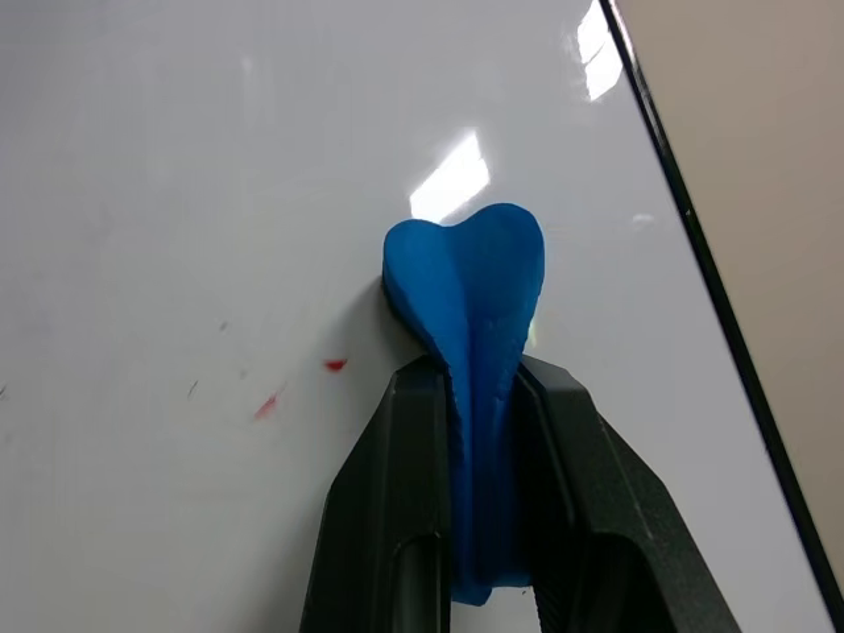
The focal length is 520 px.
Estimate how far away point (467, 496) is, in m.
0.078
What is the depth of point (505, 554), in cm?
7.5
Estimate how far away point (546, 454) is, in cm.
6.7
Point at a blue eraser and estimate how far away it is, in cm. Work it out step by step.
Pixel: (464, 282)
Opposite edges: (456, 226), (521, 585)
Size in pixels = √((521 - 456)² + (585 - 226)²) = 365 px
Actual size ≈ 6.7 cm
Distance = focal length · actual size / size in pixels = 520 · 6.7 / 365 = 9.5 cm
